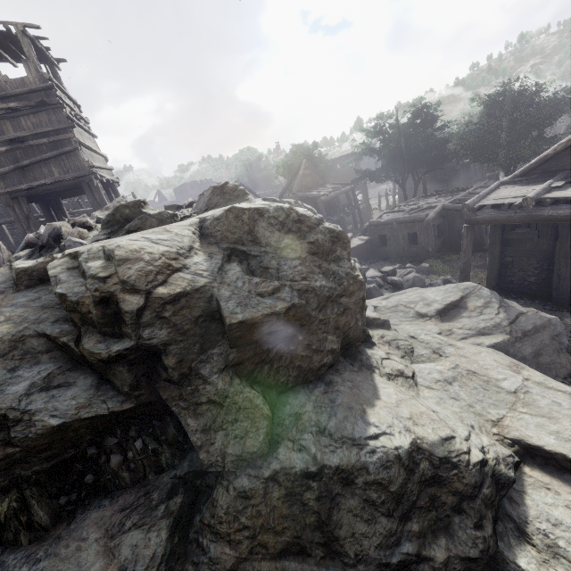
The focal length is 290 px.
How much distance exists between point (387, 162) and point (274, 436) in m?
36.8

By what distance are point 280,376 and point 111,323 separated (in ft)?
9.15

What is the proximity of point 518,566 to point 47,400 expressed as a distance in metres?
6.72

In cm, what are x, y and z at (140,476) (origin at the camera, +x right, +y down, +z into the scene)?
(-212, 280, 418)

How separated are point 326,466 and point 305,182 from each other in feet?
95.7

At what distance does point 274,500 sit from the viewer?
12.4ft

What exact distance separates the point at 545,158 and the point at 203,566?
15561mm

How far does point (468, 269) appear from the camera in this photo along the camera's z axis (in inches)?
501

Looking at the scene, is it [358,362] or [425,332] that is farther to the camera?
[425,332]

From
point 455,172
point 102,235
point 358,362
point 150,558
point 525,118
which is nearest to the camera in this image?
point 150,558

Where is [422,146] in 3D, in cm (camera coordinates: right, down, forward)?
(1577, -1598, 3288)

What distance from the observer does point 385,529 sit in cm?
394

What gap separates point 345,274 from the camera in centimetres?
605

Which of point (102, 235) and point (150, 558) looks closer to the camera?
point (150, 558)

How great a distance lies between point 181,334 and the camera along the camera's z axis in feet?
13.3

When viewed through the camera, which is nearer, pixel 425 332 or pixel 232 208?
pixel 232 208

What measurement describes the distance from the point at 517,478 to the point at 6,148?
18697mm

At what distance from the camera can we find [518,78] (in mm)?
24312

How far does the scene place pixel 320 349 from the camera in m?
5.54

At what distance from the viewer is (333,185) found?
112 ft

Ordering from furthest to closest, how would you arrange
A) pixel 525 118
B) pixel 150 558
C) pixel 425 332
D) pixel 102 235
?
pixel 525 118, pixel 425 332, pixel 102 235, pixel 150 558

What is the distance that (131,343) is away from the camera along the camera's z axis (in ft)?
12.2

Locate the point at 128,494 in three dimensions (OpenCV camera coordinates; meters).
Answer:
(-2.23, 2.97, 4.05)
